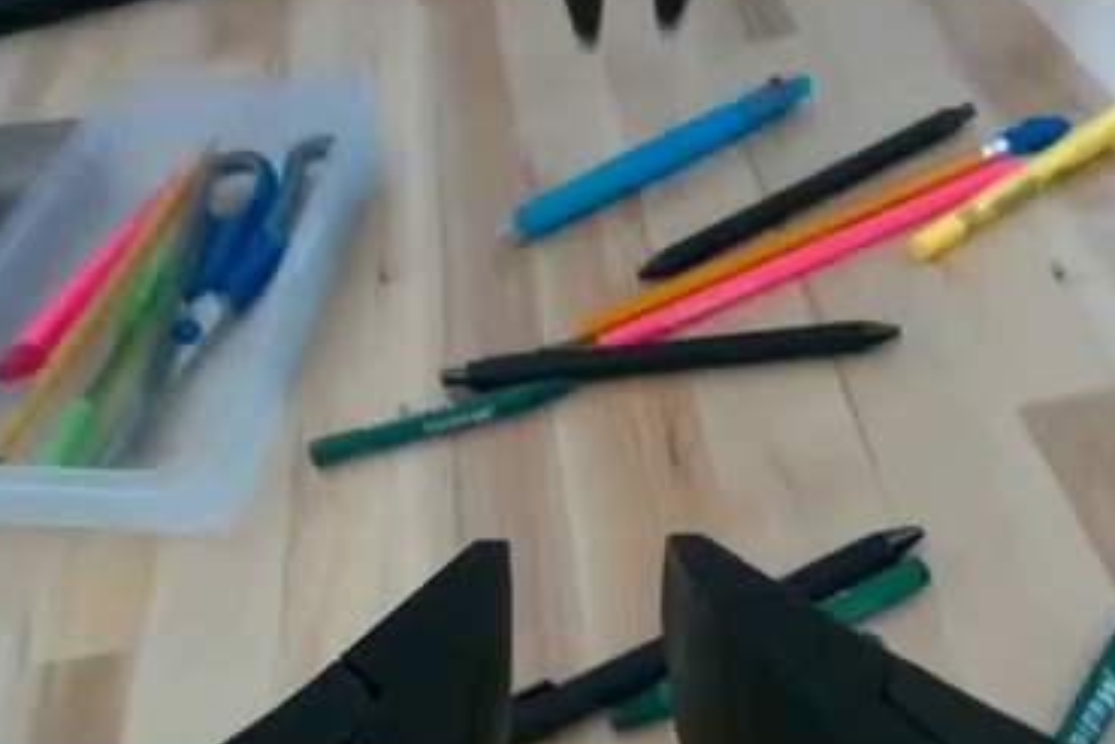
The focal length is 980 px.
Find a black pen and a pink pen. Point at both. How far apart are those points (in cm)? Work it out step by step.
Black pen: pixel (941, 122), depth ≈ 35.8 cm
Pink pen: pixel (28, 349), depth ≈ 36.8 cm
Difference in the image plane ≈ 35.0 cm
Depth difference = 36.8 - 35.8 = 1.0 cm
Straight-line distance = sqrt(difference in the image plane^2 + depth difference^2) = sqrt(35.0^2 + 1.0^2) = 35.0 cm
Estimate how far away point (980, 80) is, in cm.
38.0
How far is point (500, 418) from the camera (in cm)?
31.6
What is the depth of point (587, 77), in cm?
44.1
